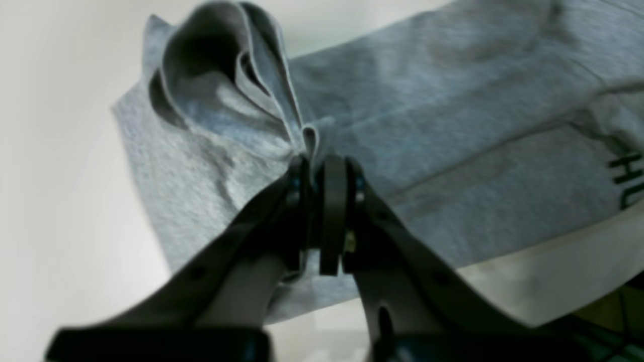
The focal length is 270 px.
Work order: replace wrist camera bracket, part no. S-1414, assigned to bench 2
Estimate how far from the lens point (44, 77) is.
Approx. 7 inches.
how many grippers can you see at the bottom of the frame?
There is one gripper.
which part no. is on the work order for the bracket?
The part number is S-1414.
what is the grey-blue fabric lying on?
The fabric is lying on a white surface.
The T-shirt at pixel (453, 125) vs the tabletop at pixel (55, 150): is the first one farther from the camera?
No.
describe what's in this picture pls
A black gripper is holding a bunched-up piece of grey-blue fabric over a white surface.
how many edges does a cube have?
12 edges
